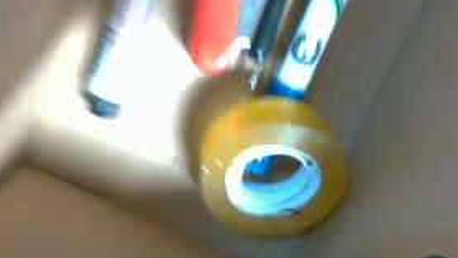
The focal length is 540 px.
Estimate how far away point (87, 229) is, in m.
0.216
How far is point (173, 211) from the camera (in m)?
0.241
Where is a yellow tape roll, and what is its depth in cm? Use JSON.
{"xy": [271, 127], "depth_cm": 20.0}
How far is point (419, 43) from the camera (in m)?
0.214
